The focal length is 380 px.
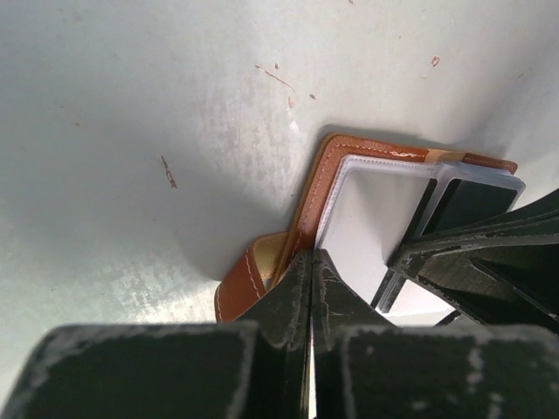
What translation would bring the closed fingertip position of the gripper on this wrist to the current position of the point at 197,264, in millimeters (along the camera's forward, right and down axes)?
(-22, -40, 0)

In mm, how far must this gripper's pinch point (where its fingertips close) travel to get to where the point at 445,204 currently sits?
75

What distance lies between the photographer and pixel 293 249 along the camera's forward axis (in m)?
0.142

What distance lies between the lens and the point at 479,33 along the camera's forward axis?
142mm

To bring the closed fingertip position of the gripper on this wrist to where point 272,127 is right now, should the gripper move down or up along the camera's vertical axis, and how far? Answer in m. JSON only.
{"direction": "up", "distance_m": 0.043}

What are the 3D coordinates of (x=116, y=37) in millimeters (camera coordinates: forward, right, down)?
(80, -33, -35)

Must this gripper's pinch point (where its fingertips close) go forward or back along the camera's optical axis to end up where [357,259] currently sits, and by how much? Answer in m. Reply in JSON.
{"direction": "forward", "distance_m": 0.022}

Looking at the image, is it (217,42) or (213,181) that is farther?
(213,181)

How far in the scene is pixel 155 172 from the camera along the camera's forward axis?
3.97 inches

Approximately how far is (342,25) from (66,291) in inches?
4.18

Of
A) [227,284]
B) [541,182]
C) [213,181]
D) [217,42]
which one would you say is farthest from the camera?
[541,182]

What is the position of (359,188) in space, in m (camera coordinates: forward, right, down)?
(0.146, 0.032, -0.008)

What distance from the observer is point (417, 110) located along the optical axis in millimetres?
147

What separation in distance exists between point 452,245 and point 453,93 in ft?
0.225

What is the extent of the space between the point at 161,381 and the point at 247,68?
84 mm

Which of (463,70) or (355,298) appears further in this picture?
(463,70)

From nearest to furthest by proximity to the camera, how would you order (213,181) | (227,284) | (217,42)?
(217,42) < (213,181) < (227,284)

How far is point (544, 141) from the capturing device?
24.2 centimetres

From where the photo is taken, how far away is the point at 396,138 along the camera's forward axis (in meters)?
0.149

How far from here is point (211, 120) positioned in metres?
0.101

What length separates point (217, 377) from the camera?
3.2cm

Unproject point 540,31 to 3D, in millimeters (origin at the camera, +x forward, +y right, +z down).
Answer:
(165, 123, -84)

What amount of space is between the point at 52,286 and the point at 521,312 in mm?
194

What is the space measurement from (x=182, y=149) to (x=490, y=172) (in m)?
0.159

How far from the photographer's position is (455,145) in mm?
178

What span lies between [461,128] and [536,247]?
66 mm

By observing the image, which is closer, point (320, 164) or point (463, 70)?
point (320, 164)
